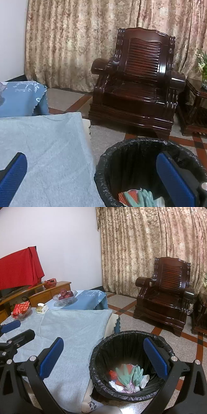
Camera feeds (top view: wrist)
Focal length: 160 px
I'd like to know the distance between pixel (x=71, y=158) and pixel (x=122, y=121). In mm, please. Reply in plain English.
In the real scene, pixel (x=71, y=158) and pixel (x=122, y=121) are separated by 1034 millimetres, point to point.
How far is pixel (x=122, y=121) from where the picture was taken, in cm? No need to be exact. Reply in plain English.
Pixel (x=122, y=121) appears at a camera distance of 145 centimetres.
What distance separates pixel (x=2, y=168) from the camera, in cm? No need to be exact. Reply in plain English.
Measured from the camera, pixel (x=2, y=168) is 37 centimetres away.
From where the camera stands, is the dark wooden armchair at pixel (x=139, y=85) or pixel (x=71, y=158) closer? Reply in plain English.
Between pixel (x=71, y=158) and the dark wooden armchair at pixel (x=139, y=85), the nearer to the camera turns out to be pixel (x=71, y=158).
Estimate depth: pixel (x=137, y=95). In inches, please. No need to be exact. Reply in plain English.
The distance from the camera to pixel (x=137, y=95) is 56 inches.
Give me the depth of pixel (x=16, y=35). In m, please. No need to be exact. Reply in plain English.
The distance between the lens and pixel (x=16, y=35) is 2.08 metres.
